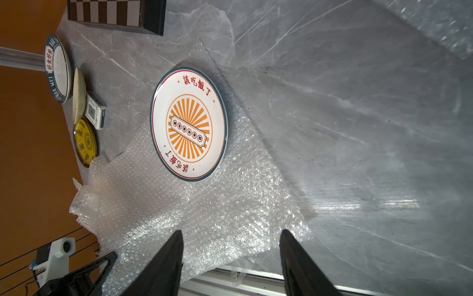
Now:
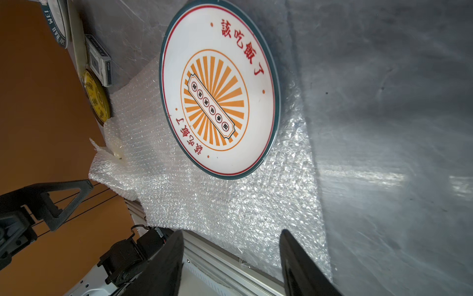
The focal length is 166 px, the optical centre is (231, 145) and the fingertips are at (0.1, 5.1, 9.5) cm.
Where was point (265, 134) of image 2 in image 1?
[222, 133]
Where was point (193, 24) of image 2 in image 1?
[172, 80]
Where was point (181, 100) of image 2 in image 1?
[168, 137]
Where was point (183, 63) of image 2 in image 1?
[166, 111]
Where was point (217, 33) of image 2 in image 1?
[186, 84]
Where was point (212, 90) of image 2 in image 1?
[187, 119]
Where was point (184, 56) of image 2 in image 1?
[166, 107]
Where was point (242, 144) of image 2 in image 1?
[213, 144]
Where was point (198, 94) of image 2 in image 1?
[178, 126]
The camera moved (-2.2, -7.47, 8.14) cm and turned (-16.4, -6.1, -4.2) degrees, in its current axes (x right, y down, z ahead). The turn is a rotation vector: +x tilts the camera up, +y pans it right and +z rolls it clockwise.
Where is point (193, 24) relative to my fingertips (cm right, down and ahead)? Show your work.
Match in image 1: (172, 80)
Lens distortion: small
Without the rotation = (172, 80) rotated by (16.4, 6.1, 4.2) degrees = (190, 15)
Parallax in y = 15 - 24 = -9 px, too small to triangulate
Estimated depth ~ 18.0 cm
Right of the camera ~ -4.2 cm
Down from the camera ~ -12.2 cm
Offset = (right, down, depth) - fingertips = (-4.2, -12.2, 18.0) - (0.1, 5.1, 9.5) = (-4.3, -17.3, 8.5) cm
Between the fingers? no
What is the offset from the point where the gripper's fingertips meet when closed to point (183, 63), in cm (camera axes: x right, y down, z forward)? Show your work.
Match in image 1: (166, 111)
Lens distortion: small
Without the rotation = (166, 111) rotated by (16.4, 6.1, 4.2) degrees = (184, 55)
Parallax in y = 55 - 63 = -8 px, too small to triangulate
Estimated depth ~ 21.2 cm
Right of the camera ~ -6.2 cm
Down from the camera ~ -9.8 cm
Offset = (right, down, depth) - fingertips = (-6.2, -9.8, 21.2) - (0.1, 5.1, 9.5) = (-6.3, -14.9, 11.7) cm
Between the fingers? no
